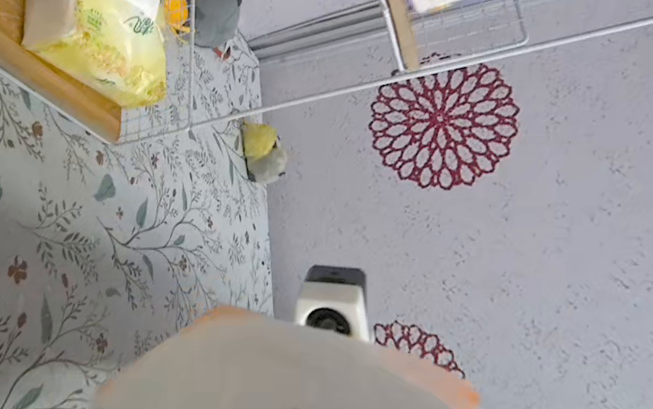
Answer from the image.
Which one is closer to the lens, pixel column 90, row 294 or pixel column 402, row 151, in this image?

pixel column 90, row 294

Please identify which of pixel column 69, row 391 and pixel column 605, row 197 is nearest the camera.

pixel column 69, row 391

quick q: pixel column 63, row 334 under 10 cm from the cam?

no

